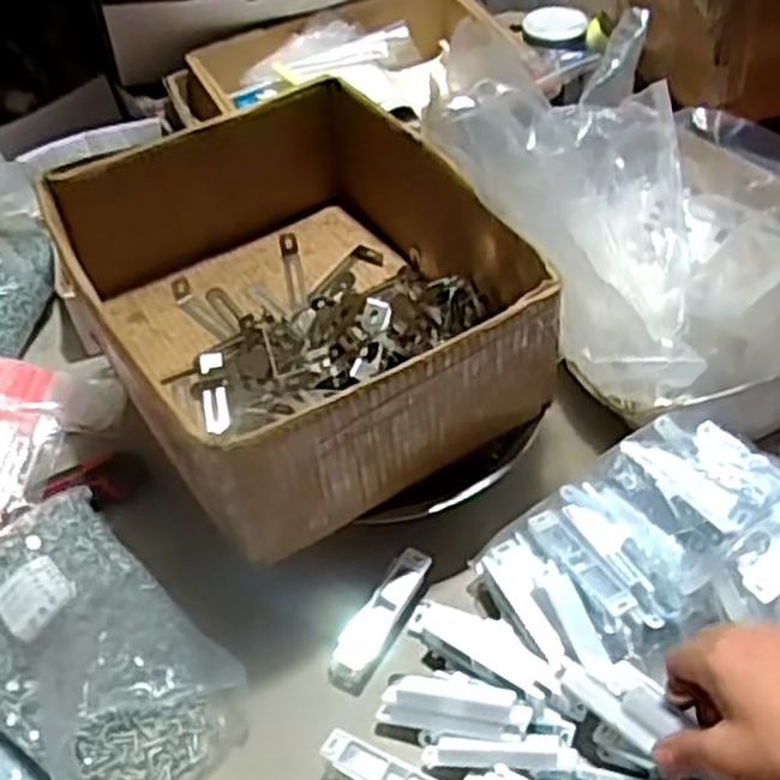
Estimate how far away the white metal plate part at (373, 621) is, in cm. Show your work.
Edges: (423, 553), (335, 686)
Actual span ~ 10.9 cm
Span in the image = sqrt((423 - 335)**2 + (686 - 553)**2) = 159 px
Focal length ~ 920 px
Distance from the camera = focal length * actual span / span in the image = 920 * 10.9 / 159 = 63.1 cm
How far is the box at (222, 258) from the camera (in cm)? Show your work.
Edges: (185, 131), (394, 497)
Actual span ~ 29.7 cm
Span in the image = sqrt((394 - 185)**2 + (497 - 131)**2) = 421 px
Distance from the camera = focal length * actual span / span in the image = 920 * 29.7 / 421 = 64.9 cm
